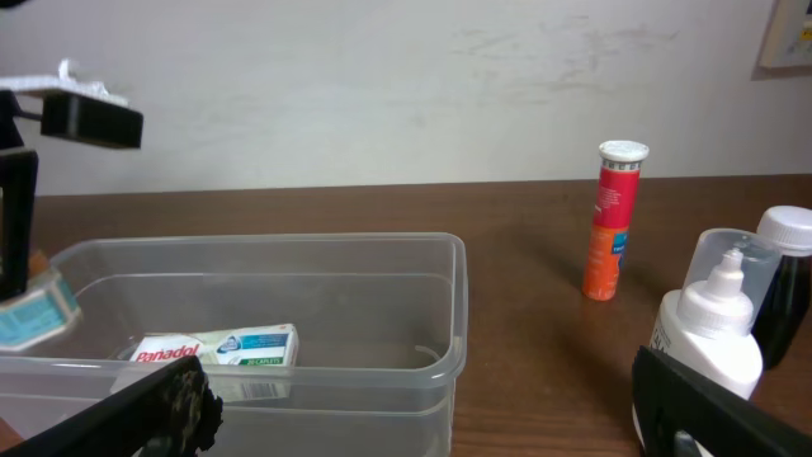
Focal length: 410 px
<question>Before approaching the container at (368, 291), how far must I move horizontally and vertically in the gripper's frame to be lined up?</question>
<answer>0.028 metres to the left / 0.107 metres down</answer>
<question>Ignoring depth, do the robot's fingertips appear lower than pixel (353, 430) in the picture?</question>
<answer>No</answer>
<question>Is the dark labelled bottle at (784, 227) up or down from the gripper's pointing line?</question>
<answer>Down</answer>
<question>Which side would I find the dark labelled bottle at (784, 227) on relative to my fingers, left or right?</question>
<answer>Right</answer>
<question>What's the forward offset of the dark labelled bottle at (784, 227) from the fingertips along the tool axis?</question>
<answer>Approximately 0.153 metres</answer>
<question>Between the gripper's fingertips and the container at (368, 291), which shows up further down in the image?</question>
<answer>The gripper's fingertips</answer>
